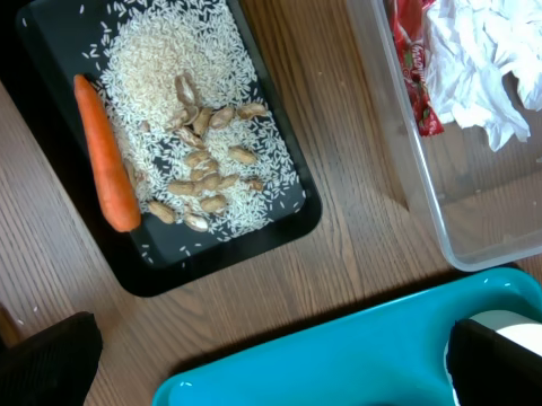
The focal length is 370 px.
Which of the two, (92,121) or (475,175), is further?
(475,175)

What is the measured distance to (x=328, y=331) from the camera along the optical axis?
37.2 cm

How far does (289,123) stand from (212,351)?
24.3 centimetres

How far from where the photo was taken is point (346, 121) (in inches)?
12.76

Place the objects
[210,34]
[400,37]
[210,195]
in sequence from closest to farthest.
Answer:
[400,37] → [210,34] → [210,195]

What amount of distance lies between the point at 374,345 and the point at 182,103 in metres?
0.303

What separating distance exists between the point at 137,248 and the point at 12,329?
0.523 ft

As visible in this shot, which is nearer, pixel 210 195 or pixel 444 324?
pixel 210 195

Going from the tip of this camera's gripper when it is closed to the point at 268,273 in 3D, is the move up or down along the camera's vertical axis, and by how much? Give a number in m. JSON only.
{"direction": "down", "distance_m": 0.035}

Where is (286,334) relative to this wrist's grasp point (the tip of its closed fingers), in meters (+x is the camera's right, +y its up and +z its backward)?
(0.015, -0.101, -0.280)

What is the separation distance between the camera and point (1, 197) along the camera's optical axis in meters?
0.335

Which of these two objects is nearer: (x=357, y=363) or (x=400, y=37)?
(x=400, y=37)

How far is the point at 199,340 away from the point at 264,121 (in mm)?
229

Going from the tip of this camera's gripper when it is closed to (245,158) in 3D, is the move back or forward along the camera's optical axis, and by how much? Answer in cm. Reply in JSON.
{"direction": "forward", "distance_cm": 22.9}

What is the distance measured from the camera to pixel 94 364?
95mm

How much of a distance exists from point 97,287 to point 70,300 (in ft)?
0.105

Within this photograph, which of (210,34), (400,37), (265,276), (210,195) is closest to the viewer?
(400,37)

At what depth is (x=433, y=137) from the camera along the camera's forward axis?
1.079ft

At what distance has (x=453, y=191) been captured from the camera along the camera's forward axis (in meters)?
0.342

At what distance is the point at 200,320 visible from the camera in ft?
1.212

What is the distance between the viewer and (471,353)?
85 mm

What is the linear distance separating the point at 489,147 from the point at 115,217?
1.113 ft

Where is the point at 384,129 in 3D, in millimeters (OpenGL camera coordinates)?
(101, 66, -326)

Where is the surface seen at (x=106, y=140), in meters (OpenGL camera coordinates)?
(-0.136, 0.052, -0.305)

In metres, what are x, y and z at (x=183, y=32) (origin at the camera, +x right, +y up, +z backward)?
(-0.071, 0.139, -0.297)

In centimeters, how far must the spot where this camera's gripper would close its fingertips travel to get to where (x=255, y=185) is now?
24.0

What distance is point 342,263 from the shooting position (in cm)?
35.8
